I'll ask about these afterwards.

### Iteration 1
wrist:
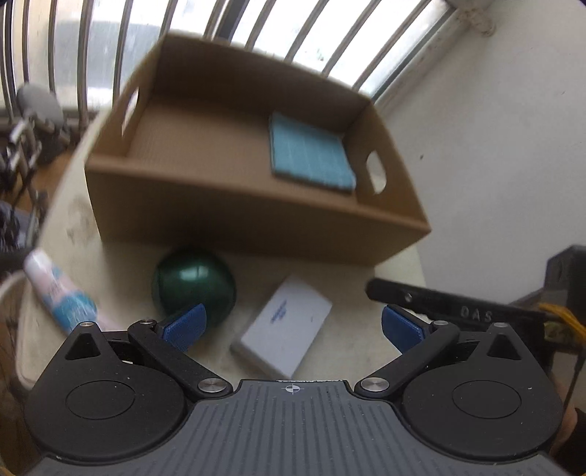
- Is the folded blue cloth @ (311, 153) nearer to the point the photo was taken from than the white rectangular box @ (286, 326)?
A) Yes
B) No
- B)
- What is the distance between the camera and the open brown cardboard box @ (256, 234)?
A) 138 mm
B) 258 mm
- B)

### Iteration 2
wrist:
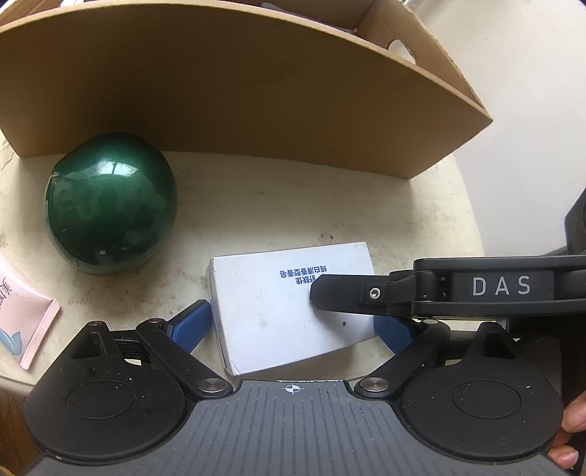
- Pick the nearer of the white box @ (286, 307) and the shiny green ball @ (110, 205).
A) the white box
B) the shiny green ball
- B)

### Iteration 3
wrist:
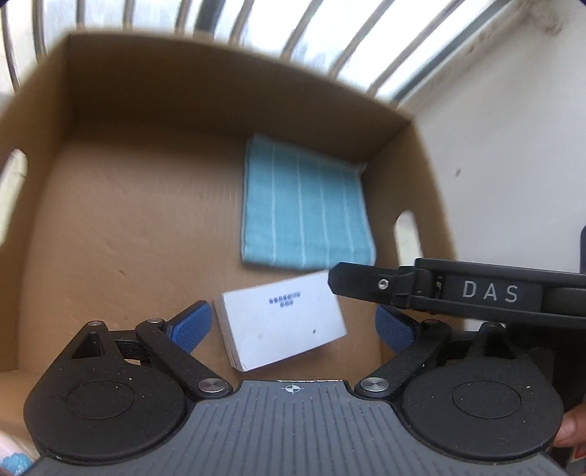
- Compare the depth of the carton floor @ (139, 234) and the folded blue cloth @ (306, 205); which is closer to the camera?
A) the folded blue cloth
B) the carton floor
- B)
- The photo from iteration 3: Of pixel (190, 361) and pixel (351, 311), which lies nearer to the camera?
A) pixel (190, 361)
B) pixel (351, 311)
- A)
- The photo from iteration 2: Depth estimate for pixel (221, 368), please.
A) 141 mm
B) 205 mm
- A)
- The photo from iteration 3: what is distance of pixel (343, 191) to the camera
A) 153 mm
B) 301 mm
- B)
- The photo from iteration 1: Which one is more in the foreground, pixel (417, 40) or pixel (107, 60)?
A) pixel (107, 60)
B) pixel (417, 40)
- A)
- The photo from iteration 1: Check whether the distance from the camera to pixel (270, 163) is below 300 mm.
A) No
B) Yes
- A)
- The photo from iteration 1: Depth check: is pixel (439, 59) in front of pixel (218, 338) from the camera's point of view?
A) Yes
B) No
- B)
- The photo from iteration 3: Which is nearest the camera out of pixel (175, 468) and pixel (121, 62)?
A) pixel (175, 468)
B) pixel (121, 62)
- A)
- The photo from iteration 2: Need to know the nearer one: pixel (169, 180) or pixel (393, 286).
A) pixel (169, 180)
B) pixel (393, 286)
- B)
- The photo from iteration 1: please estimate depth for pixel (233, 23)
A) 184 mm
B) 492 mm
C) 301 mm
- B)
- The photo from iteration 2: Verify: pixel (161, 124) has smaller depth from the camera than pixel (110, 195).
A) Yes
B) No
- B)
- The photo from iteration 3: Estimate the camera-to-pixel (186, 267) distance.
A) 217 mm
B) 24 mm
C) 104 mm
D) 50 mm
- A)
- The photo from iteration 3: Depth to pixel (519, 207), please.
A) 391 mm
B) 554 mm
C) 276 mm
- A)
